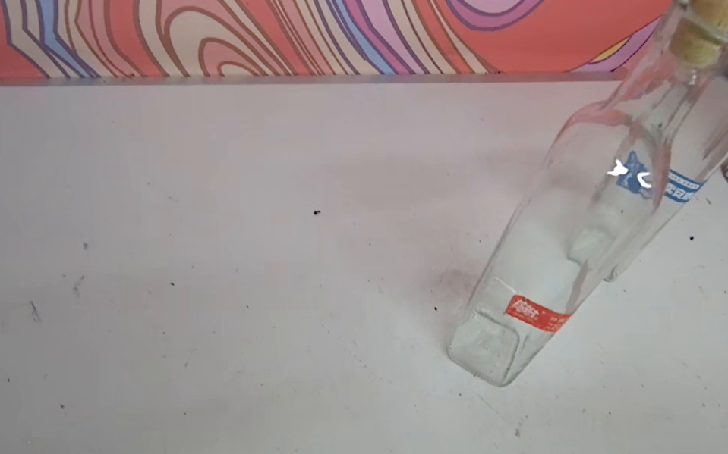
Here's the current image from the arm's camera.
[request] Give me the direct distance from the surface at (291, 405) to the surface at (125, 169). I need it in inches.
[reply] I'd say 9.0 in.
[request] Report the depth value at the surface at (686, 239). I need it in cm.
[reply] 47.2 cm, roughly.
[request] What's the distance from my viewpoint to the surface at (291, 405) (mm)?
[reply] Estimated at 333 mm.
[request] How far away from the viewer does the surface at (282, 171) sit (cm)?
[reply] The surface at (282, 171) sits about 45.1 cm away.
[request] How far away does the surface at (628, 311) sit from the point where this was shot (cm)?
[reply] About 41.2 cm from the camera.
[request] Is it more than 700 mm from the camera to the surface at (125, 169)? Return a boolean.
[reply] False
